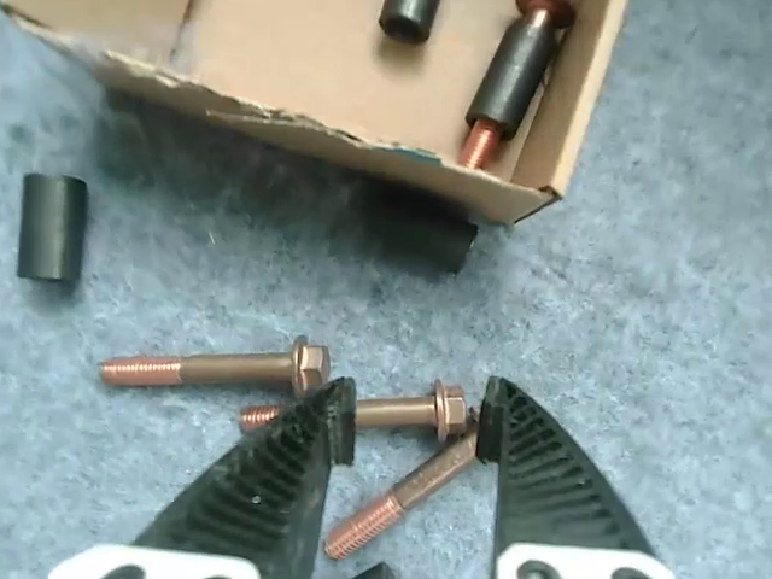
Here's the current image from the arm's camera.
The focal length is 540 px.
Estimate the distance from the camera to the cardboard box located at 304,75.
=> 18.8 centimeters
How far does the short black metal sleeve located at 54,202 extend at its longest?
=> 3.3 centimeters
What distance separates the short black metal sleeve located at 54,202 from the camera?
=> 17.3 centimeters
